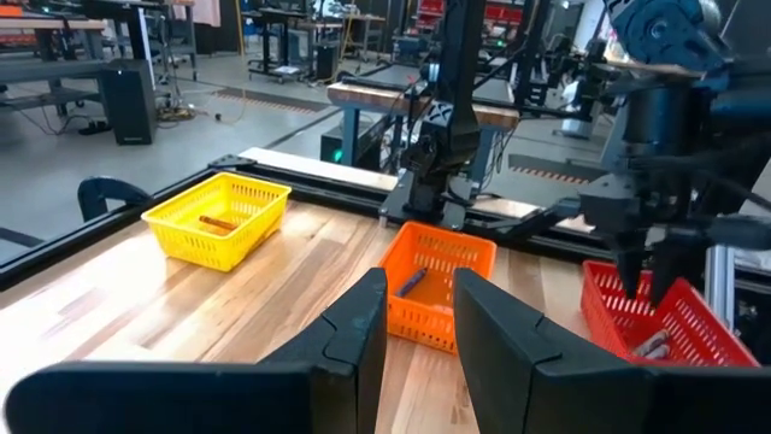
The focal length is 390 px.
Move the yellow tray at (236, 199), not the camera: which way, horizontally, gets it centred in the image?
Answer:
right
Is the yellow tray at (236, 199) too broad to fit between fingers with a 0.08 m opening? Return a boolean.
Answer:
true
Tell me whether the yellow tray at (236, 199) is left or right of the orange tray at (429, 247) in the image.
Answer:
left
